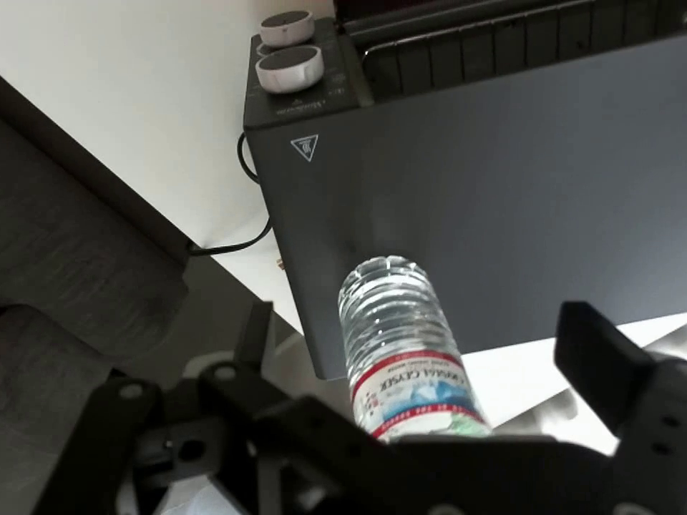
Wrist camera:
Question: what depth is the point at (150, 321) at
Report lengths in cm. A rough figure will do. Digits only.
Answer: 103

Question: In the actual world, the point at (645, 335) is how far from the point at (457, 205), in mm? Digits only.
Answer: 512

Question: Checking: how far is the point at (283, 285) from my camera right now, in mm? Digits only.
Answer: 603

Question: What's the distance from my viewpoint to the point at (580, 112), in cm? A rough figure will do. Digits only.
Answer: 31

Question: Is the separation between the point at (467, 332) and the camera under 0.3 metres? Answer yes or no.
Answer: no

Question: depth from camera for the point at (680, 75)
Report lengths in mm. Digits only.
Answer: 301

